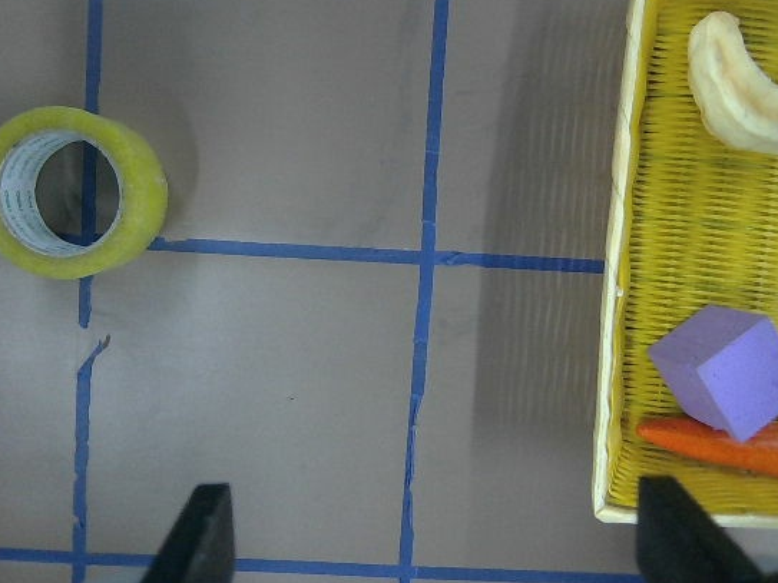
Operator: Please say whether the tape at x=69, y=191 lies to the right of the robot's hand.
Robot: No.
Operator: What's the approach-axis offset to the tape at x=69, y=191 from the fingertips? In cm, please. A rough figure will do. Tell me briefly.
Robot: Approx. 32 cm.
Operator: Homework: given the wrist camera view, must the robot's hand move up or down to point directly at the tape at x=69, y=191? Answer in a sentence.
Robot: Camera frame says up.
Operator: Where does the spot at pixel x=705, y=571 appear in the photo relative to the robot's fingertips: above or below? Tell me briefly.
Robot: The spot at pixel x=705, y=571 appears below the robot's fingertips in the photo.
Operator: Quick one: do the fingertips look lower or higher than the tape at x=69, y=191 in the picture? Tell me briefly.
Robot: In the picture, the fingertips appear lower than the tape at x=69, y=191.
